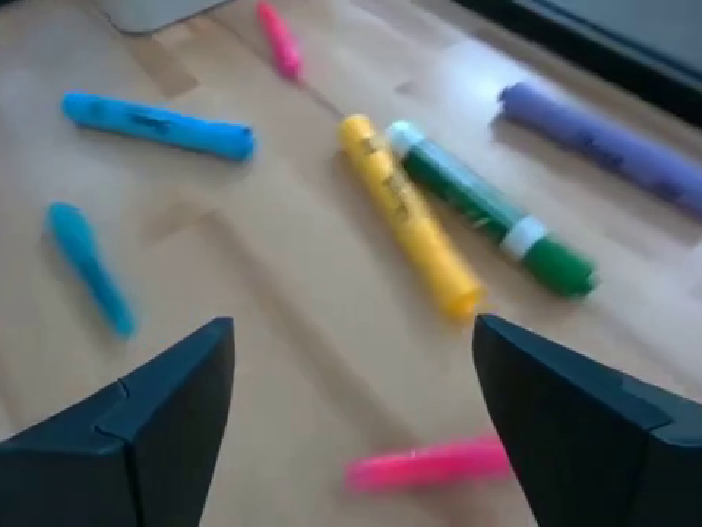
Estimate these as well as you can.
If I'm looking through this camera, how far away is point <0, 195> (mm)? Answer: 247 mm, roughly.
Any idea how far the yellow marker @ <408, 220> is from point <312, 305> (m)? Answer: About 0.057 m apart.
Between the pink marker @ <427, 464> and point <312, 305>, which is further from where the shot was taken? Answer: That's point <312, 305>.
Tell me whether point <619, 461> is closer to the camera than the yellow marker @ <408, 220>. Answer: Yes.
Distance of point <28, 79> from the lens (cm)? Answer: Roughly 30.5 cm.
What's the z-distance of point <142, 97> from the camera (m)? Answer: I'd estimate 0.291 m.
